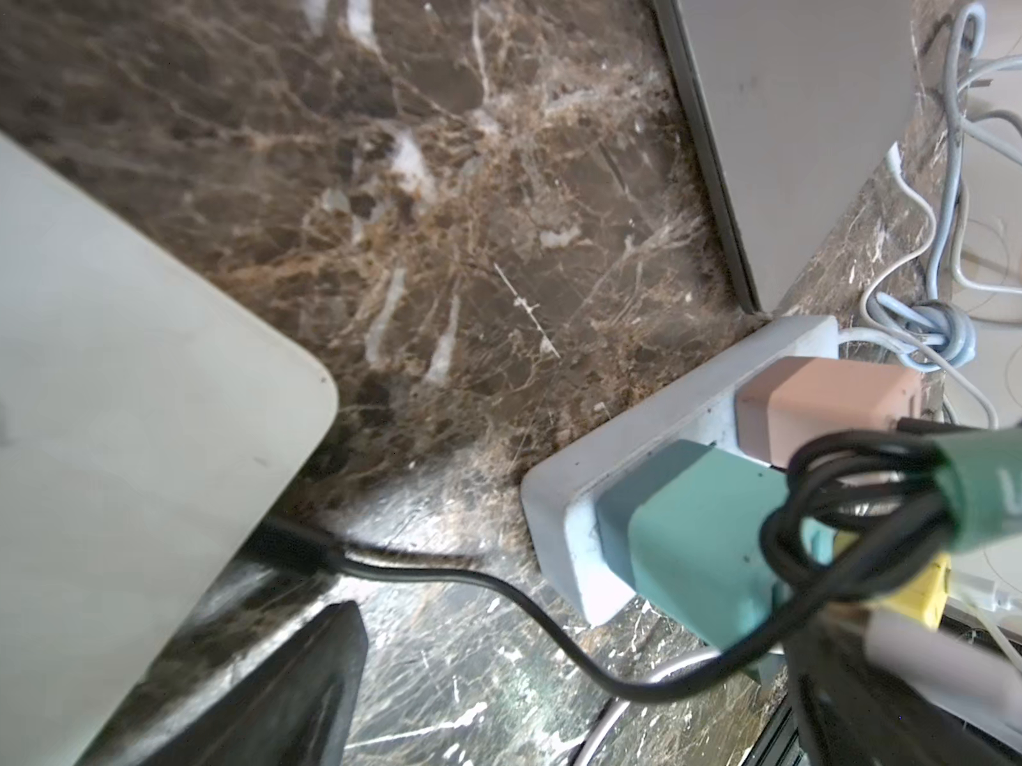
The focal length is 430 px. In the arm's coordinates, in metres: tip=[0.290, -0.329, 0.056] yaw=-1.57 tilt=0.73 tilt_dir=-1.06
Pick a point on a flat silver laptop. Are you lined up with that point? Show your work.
Flat silver laptop: at (91, 398)
Going straight down, the gripper lands at: (476, 543)
Error right in the image ~ -0.072 m
Error up in the image ~ 0.051 m
Image right, in the arm's axes = (cos(yaw), sin(yaw)) = (cos(-1.57), sin(-1.57)) = (0.001, -1.000)
Image up, in the arm's axes = (-sin(yaw), cos(yaw)) = (1.000, 0.001)
Move = error right * image right + error up * image up = -0.072 * (0.001, -1.000) + 0.051 * (1.000, 0.001) = (0.051, 0.072) m
New position = tip + move = (0.290, -0.329) + (0.051, 0.072) = (0.341, -0.257) m
Distance to move = sqrt(0.051**2 + 0.072**2) = 0.088 m
Lined up (within 0.02 m)? 0.088 >= 0.02, so no
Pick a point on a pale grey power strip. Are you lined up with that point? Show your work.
Pale grey power strip: at (557, 490)
Going straight down, the gripper lands at: (476, 543)
Error right in the image ~ 0.016 m
Error up in the image ~ 0.018 m
Image right, in the arm's axes = (cos(yaw), sin(yaw)) = (cos(-1.57), sin(-1.57)) = (0.001, -1.000)
Image up, in the arm's axes = (-sin(yaw), cos(yaw)) = (1.000, 0.001)
Move = error right * image right + error up * image up = 0.016 * (0.001, -1.000) + 0.018 * (1.000, 0.001) = (0.018, -0.016) m
New position = tip + move = (0.290, -0.329) + (0.018, -0.016) = (0.308, -0.345) m
Distance to move = sqrt(0.018**2 + (-0.016)**2) = 0.024 m
Lined up (within 0.02 m)? 0.024 >= 0.02, so no
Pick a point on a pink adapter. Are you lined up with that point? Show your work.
Pink adapter: at (821, 405)
Going straight down, the gripper lands at: (476, 543)
Error right in the image ~ 0.094 m
Error up in the image ~ 0.037 m
Image right, in the arm's axes = (cos(yaw), sin(yaw)) = (cos(-1.57), sin(-1.57)) = (0.001, -1.000)
Image up, in the arm's axes = (-sin(yaw), cos(yaw)) = (1.000, 0.001)
Move = error right * image right + error up * image up = 0.094 * (0.001, -1.000) + 0.037 * (1.000, 0.001) = (0.037, -0.094) m
New position = tip + move = (0.290, -0.329) + (0.037, -0.094) = (0.327, -0.423) m
Distance to move = sqrt(0.037**2 + (-0.094)**2) = 0.101 m
Lined up (within 0.02 m)? 0.101 >= 0.02, so no
